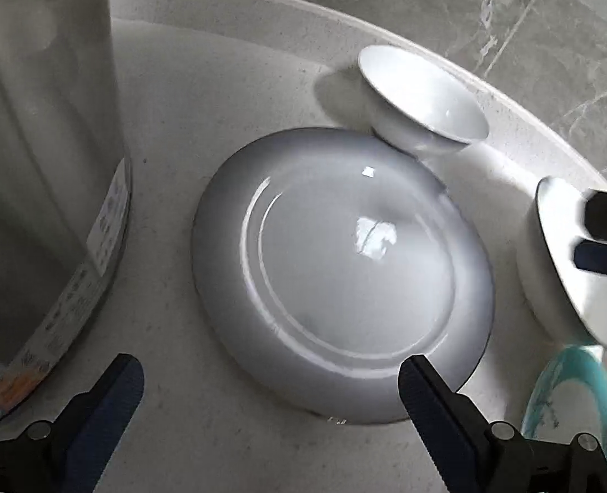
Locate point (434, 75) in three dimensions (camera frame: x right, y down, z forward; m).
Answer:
(0.164, -0.212, 0.364)

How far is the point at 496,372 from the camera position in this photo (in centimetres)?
24.9

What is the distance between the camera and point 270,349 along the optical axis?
0.211 m

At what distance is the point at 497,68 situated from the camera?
376 mm

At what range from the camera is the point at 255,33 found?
1.339 feet

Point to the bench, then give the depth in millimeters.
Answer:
(226, 492), 155 millimeters

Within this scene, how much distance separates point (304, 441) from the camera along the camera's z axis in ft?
0.606

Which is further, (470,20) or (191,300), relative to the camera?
(470,20)

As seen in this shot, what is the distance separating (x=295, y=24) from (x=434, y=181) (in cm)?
27.4

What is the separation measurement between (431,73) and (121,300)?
408 millimetres

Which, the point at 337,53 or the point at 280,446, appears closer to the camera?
the point at 280,446

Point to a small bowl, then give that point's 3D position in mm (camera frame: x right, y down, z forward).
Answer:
[420, 100], at (140, -173, 364)

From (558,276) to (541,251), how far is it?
0.030 m

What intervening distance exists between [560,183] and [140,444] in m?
0.506

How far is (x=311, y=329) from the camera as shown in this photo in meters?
0.233

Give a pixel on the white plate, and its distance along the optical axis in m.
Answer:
[342,275], 0.267 m

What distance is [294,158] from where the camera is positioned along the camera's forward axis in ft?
1.009

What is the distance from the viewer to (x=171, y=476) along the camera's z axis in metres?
0.149

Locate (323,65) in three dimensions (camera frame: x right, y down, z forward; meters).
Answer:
(0.031, -0.243, 0.415)
